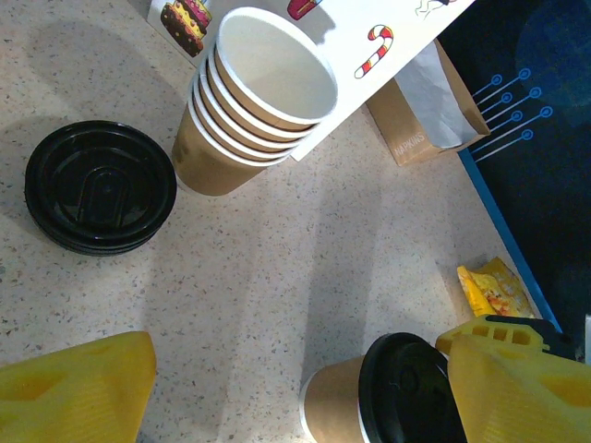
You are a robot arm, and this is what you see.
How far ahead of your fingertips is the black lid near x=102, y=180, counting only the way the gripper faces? About 6.6 in along the axis.
